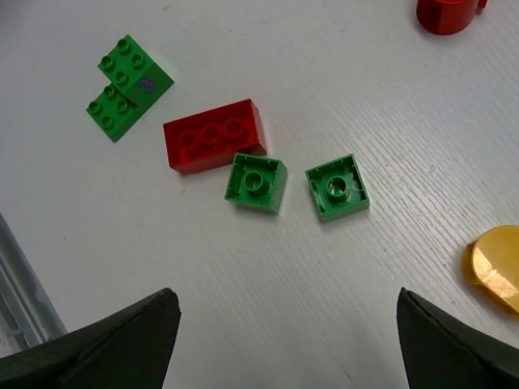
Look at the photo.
- Would the horizontal pixel coordinate of the centre be larger than that of the green lego seen at (x=339, y=195)?
= no
- Would a robot be mistaken if it reported that the green lego seen at (x=339, y=195) appears left of the red lego seen at (x=203, y=141) in the camera image?
= yes
